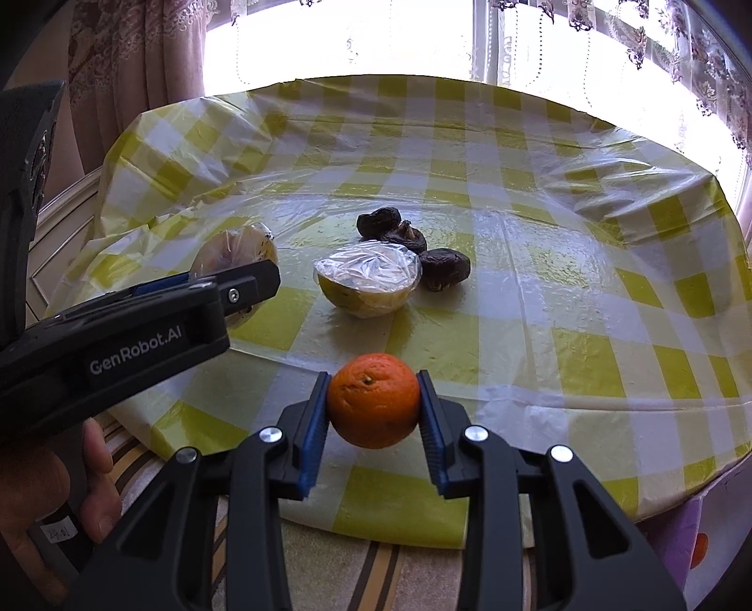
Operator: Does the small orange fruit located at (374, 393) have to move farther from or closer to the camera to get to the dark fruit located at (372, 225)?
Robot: Farther
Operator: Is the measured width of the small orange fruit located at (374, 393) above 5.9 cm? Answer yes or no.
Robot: No
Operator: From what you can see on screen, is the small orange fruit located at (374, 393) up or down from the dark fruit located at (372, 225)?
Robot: Down
